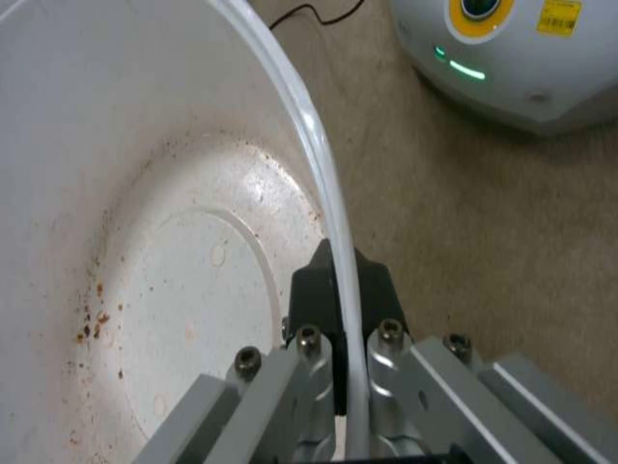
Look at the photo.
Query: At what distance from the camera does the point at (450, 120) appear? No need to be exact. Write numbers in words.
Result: sixty-nine centimetres
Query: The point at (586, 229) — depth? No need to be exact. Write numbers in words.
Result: fifty-five centimetres
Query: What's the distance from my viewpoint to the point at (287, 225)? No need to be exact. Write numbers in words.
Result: seventeen centimetres
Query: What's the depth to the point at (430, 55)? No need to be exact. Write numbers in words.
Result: fifty-four centimetres
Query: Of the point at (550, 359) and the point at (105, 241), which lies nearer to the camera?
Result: the point at (105, 241)
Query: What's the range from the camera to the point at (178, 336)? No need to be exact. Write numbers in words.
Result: eighteen centimetres
